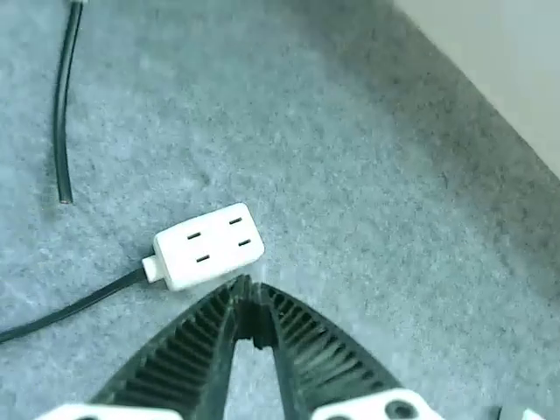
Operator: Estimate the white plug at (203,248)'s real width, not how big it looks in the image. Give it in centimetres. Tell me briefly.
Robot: The white plug at (203,248) is roughly 3.1 centimetres across.
